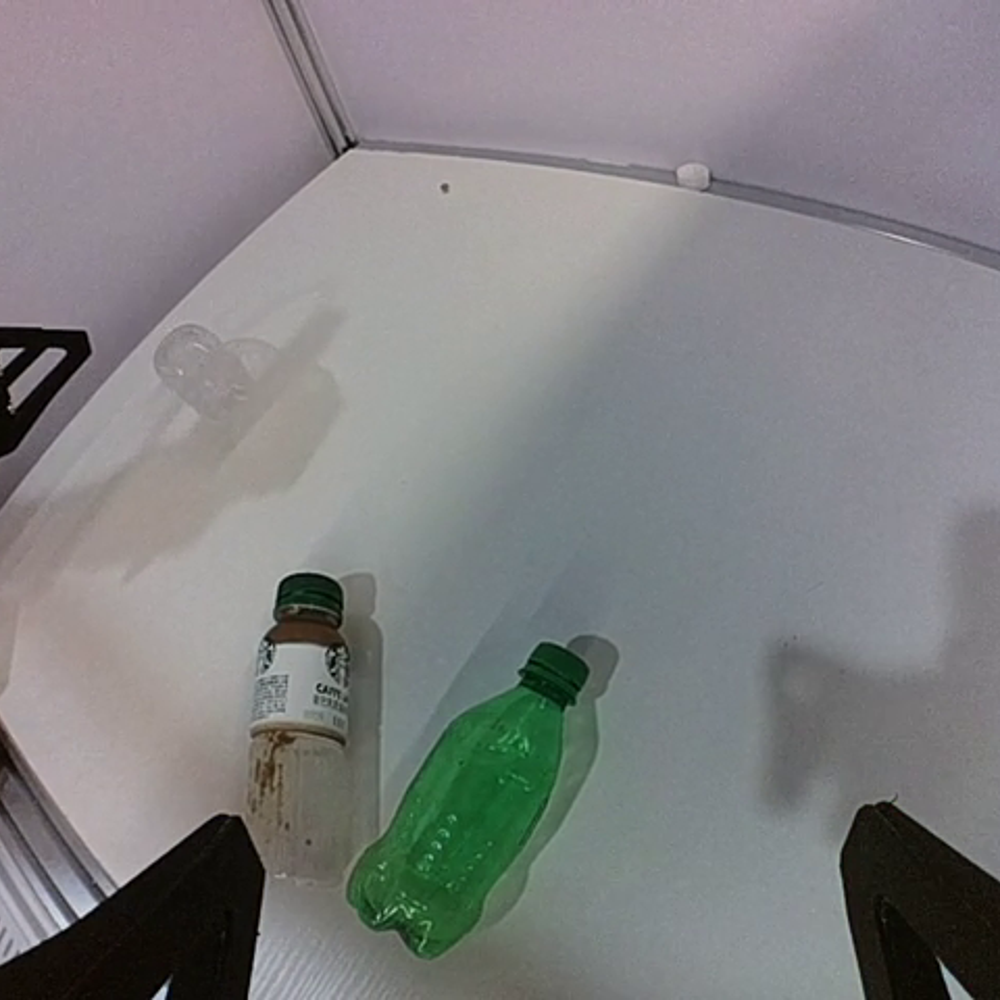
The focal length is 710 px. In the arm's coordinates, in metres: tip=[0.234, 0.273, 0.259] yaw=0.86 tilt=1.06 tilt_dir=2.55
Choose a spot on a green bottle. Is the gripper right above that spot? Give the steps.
Green bottle: at (471, 807)
Spot straight below the gripper: (665, 907)
Error right in the picture ≈ -0.079 m
Error up in the picture ≈ 0.047 m
Picture right, in the arm's axes = (cos(yaw), sin(yaw)) = (cos(0.86), sin(0.86)) = (0.652, 0.758)
Picture up, in the arm's axes = (-sin(yaw), cos(yaw)) = (-0.758, 0.652)
Move = error right × picture right + error up × picture up = -0.079 × (0.652, 0.758) + 0.047 × (-0.758, 0.652) = (-0.087, -0.029) m
New position = tip + move = (0.234, 0.273) + (-0.087, -0.029) = (0.147, 0.244) m
Length of the move = √((-0.087)² + (-0.029)²) = 0.092 m
Lined up (within 0.02 m)? 0.092 ≥ 0.02, so no
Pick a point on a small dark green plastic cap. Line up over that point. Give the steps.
Small dark green plastic cap: at (305, 592)
Spot straight below the gripper: (665, 907)
Error right in the picture ≈ -0.182 m
Error up in the picture ≈ 0.168 m
Picture right, in the arm's axes = (cos(yaw), sin(yaw)) = (cos(0.86), sin(0.86)) = (0.652, 0.758)
Picture up, in the arm's axes = (-sin(yaw), cos(yaw)) = (-0.758, 0.652)
Move = error right × picture right + error up × picture up = -0.182 × (0.652, 0.758) + 0.168 × (-0.758, 0.652) = (-0.246, -0.028) m
New position = tip + move = (0.234, 0.273) + (-0.246, -0.028) = (-0.012, 0.245) m
Length of the move = √((-0.246)² + (-0.028)²) = 0.248 m
Lined up before the move (within 0.02 m)? 0.248 ≥ 0.02, so no
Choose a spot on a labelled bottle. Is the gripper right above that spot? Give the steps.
Labelled bottle: at (301, 682)
Spot straight below the gripper: (665, 907)
Error right in the picture ≈ -0.173 m
Error up in the picture ≈ 0.112 m
Picture right, in the arm's axes = (cos(yaw), sin(yaw)) = (cos(0.86), sin(0.86)) = (0.652, 0.758)
Picture up, in the arm's axes = (-sin(yaw), cos(yaw)) = (-0.758, 0.652)
Move = error right × picture right + error up × picture up = -0.173 × (0.652, 0.758) + 0.112 × (-0.758, 0.652) = (-0.198, -0.058) m
New position = tip + move = (0.234, 0.273) + (-0.198, -0.058) = (0.036, 0.215) m
Length of the move = √((-0.198)² + (-0.058)²) = 0.206 m
Lined up (within 0.02 m)? 0.206 ≥ 0.02, so no
